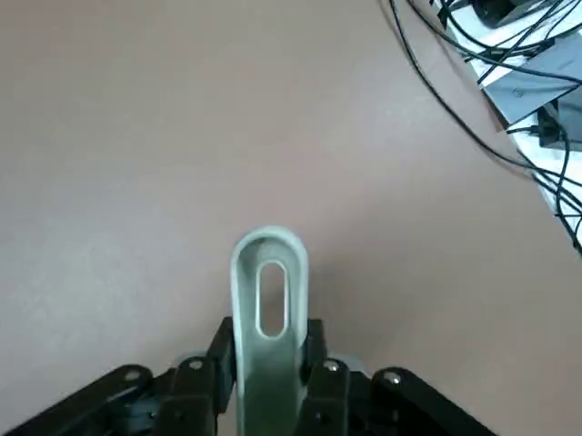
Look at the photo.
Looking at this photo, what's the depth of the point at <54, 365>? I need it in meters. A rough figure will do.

0.34

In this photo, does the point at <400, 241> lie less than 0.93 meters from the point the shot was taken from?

yes

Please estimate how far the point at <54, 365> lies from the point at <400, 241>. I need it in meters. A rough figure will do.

0.39

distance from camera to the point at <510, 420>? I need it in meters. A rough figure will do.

0.43

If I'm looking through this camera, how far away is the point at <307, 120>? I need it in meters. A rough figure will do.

0.42

